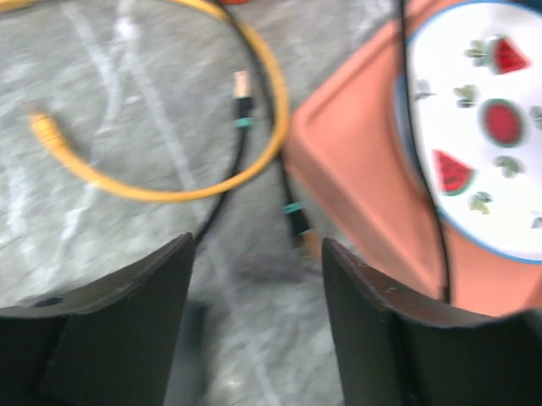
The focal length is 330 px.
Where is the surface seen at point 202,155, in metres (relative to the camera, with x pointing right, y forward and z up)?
(-0.047, 0.233, 0.035)

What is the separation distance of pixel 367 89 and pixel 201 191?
0.477ft

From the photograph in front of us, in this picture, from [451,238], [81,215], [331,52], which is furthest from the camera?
[331,52]

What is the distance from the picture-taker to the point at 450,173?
236mm

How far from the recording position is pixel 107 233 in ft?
0.70

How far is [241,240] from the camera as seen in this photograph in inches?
8.98

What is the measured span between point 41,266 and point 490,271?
308 millimetres

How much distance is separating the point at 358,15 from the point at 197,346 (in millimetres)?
286

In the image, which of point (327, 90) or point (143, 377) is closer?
point (143, 377)

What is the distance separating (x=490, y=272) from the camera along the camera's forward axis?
243 mm

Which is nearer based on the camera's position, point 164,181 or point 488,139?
point 164,181

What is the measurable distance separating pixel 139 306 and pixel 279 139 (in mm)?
159

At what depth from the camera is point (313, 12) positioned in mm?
272

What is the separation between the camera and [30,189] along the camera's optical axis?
0.21m

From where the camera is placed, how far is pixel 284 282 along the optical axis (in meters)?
0.23

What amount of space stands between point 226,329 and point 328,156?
135mm

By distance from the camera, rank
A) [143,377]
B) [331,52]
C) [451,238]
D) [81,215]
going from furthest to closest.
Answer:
1. [331,52]
2. [451,238]
3. [81,215]
4. [143,377]

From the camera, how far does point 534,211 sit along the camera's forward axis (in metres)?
0.24

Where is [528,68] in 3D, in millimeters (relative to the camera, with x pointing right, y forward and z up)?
(212, 269, 112)

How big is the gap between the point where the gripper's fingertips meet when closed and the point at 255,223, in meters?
0.08

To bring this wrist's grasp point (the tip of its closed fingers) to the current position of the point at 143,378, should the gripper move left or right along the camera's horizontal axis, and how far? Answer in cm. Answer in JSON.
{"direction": "left", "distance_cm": 3.0}

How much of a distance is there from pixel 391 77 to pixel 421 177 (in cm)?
8.7

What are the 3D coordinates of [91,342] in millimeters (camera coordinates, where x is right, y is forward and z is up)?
(-36, 66, -28)

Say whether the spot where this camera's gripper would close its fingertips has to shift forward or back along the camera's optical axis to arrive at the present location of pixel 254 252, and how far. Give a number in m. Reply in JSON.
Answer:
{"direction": "forward", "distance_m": 0.079}

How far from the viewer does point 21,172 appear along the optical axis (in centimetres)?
21.0

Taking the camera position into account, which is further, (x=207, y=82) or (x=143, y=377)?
(x=207, y=82)

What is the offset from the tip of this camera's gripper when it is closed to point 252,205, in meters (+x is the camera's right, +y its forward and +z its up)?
(-0.006, 0.084, 0.018)
